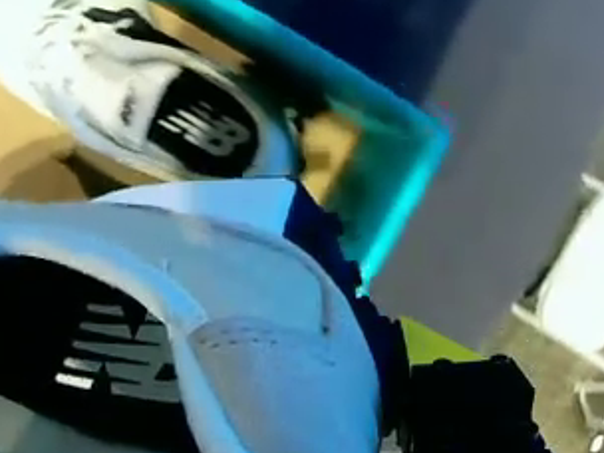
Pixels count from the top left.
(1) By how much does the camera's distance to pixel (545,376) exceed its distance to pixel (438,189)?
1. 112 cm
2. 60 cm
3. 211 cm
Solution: 1
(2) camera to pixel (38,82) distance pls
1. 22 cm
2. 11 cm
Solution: 1
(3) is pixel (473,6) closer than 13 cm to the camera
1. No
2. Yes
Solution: 1
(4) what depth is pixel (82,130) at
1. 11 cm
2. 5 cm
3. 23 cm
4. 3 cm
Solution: 3
